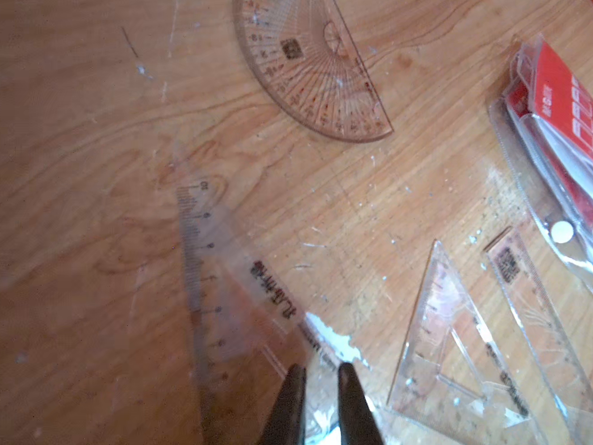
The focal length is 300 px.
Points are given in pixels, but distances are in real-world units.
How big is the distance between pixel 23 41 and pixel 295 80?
0.09 metres

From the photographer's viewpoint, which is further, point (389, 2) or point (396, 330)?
point (389, 2)

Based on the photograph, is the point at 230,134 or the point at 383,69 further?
the point at 383,69

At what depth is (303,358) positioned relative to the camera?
11.2 centimetres

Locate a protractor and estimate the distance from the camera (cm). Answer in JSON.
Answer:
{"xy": [303, 50], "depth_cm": 13.2}

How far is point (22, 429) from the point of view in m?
0.09

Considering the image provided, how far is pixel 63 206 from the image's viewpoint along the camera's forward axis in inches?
3.72

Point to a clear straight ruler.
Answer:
[220,282]

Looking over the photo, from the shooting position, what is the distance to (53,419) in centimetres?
8.7

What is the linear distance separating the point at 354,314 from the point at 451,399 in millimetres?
60

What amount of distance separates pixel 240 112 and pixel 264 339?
8.0 cm

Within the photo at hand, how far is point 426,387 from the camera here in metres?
0.13

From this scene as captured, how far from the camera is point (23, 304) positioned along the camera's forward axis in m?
0.09

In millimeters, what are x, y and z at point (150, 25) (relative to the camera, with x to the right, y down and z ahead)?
(-53, -67, 111)

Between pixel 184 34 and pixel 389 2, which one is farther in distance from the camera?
pixel 389 2

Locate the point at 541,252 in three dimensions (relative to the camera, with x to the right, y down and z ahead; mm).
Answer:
(147, 17, 169)

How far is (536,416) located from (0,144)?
9.49 inches

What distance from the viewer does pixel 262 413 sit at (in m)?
0.10

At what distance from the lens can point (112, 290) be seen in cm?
9.6
